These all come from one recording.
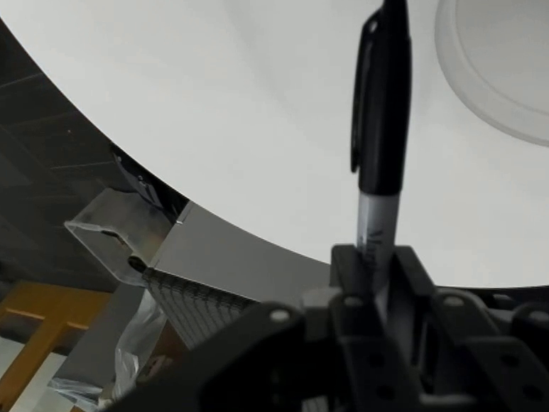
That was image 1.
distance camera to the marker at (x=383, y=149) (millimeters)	149
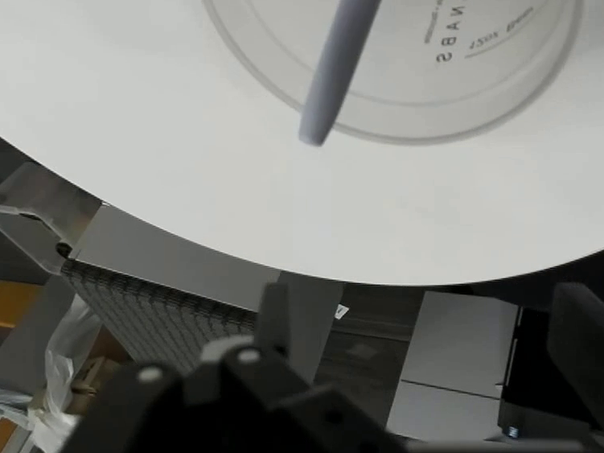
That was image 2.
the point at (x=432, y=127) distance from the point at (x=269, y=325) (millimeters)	77
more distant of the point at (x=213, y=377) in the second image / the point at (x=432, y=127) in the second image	point at (x=432, y=127) in the second image
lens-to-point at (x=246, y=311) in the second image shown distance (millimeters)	1227
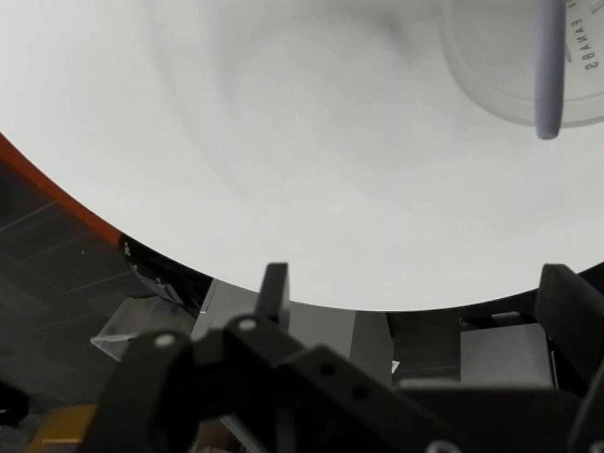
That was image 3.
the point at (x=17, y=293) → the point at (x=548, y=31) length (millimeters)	3104
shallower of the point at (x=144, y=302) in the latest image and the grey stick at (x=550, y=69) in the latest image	grey stick at (x=550, y=69) in the latest image
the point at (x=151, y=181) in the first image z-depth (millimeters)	1910
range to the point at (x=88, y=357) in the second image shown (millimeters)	2476
